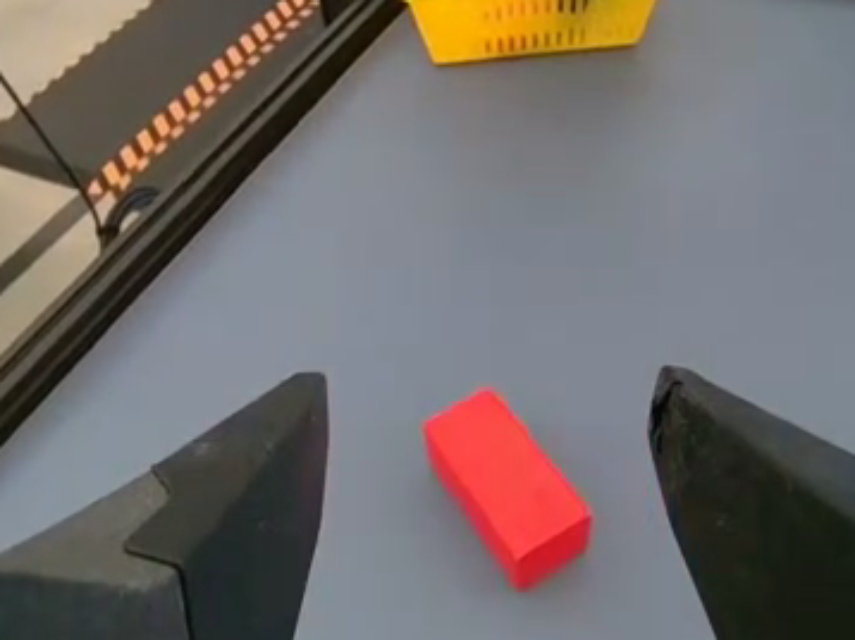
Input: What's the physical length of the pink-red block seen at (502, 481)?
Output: 6.7cm
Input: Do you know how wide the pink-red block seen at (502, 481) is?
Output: 3.6cm
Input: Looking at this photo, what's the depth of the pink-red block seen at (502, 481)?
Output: 25.9cm
